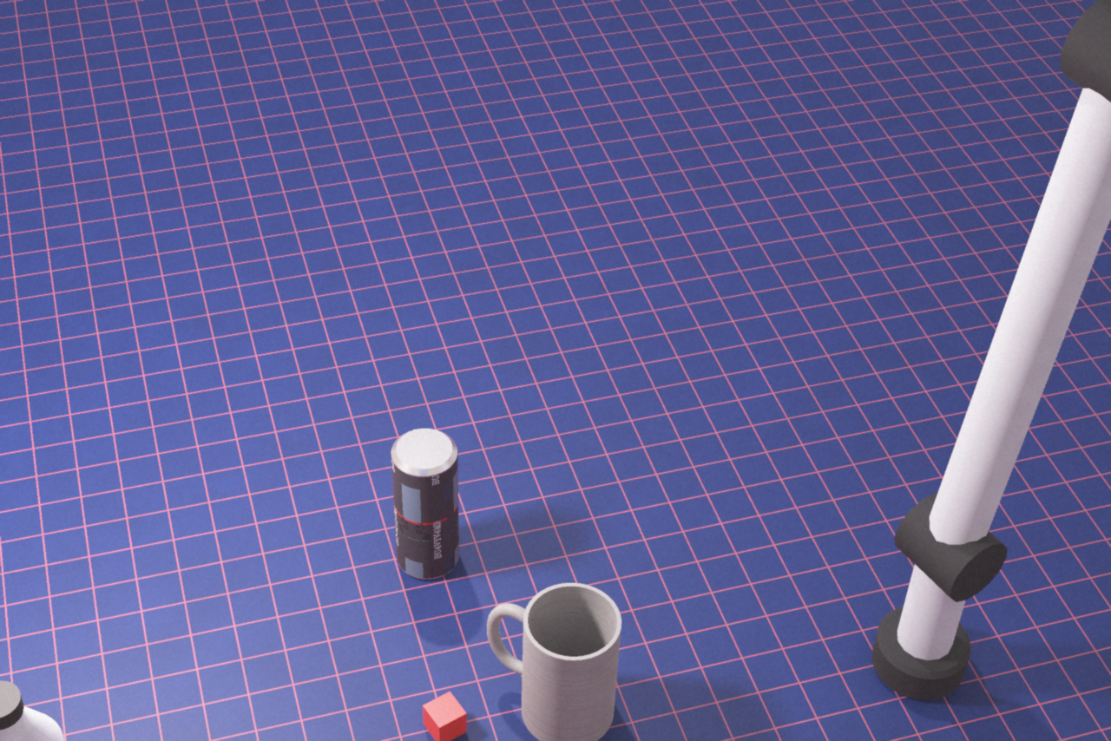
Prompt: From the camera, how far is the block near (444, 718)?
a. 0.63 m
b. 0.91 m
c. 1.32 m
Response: c

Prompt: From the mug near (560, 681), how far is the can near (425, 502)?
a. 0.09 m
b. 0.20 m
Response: b

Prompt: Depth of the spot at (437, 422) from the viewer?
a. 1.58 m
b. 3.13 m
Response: a

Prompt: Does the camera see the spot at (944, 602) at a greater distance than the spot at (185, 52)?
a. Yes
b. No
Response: b

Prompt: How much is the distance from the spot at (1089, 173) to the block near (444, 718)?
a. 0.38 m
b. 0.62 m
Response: b

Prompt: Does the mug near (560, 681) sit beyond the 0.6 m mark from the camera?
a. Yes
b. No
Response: a

